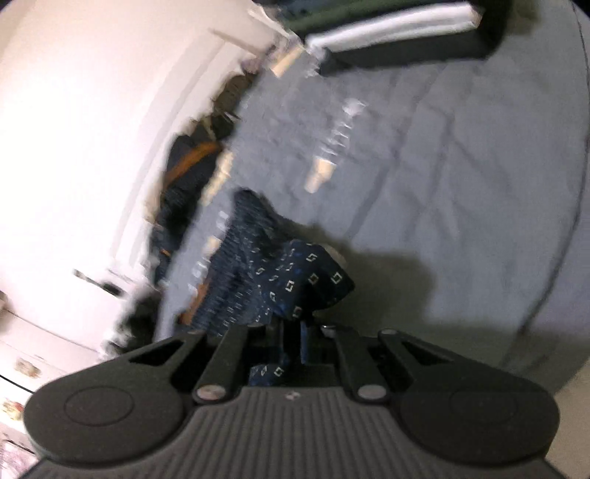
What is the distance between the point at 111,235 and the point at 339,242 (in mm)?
2005

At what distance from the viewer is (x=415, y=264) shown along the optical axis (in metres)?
0.171

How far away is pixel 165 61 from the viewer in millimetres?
1363

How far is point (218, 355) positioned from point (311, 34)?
431mm

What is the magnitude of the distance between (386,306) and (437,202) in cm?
8.1

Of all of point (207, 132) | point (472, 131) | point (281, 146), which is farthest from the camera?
point (207, 132)

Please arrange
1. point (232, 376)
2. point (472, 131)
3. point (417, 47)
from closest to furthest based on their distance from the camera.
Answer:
point (232, 376), point (472, 131), point (417, 47)

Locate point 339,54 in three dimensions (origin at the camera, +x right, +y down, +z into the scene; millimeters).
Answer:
(72, -289, 333)

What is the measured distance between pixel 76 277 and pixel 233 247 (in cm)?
215.2

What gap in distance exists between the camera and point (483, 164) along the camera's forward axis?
0.472 feet

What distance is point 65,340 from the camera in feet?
6.109

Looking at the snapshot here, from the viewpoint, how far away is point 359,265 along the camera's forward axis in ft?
0.713

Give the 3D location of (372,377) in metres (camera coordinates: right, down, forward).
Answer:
(0.020, 0.033, 0.061)

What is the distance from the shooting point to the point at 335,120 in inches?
13.11

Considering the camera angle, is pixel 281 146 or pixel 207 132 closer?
pixel 281 146

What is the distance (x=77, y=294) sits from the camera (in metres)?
1.796

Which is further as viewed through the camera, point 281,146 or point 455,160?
point 281,146

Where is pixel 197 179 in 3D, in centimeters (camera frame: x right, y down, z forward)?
(-34.1, -24.4, 92.9)

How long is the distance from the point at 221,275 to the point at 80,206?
1848mm

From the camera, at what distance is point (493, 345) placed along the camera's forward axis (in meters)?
0.110

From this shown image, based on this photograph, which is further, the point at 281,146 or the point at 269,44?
the point at 269,44

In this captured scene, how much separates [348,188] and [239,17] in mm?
1953

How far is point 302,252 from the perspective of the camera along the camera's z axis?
0.490 feet
